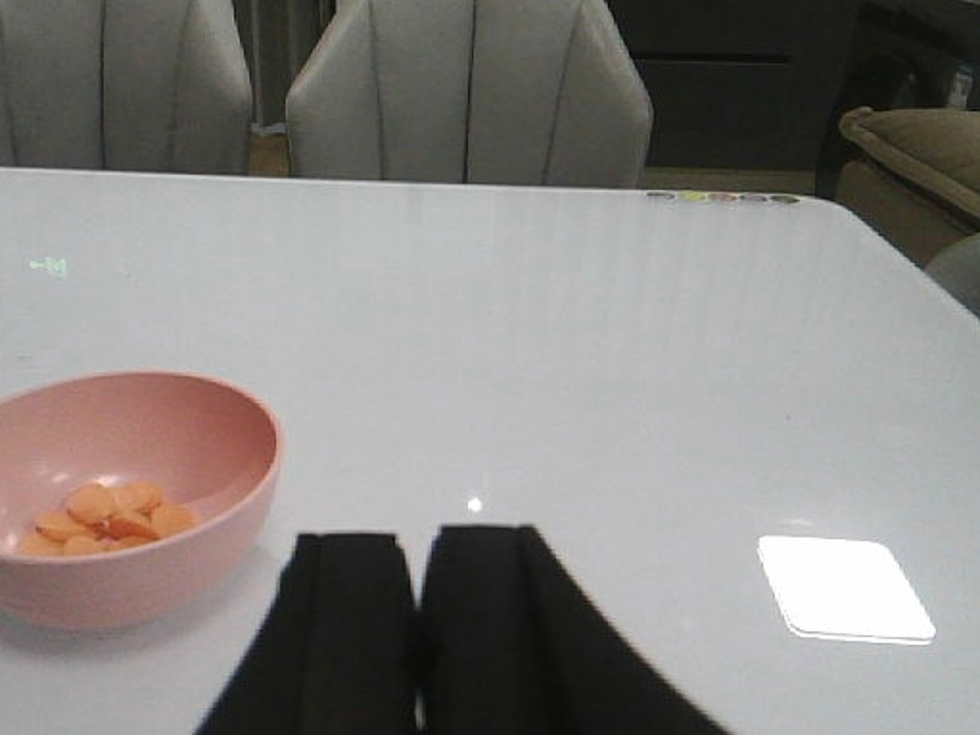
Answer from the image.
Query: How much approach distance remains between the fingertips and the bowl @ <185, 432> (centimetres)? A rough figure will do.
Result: 28 cm from the fingertips.
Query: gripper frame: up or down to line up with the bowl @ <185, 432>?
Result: The gripper should go down.
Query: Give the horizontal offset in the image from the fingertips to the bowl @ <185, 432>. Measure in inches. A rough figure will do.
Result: 4 in left, more or less.
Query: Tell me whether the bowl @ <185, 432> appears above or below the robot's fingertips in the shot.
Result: In the shot, the bowl @ <185, 432> is above the robot's fingertips.
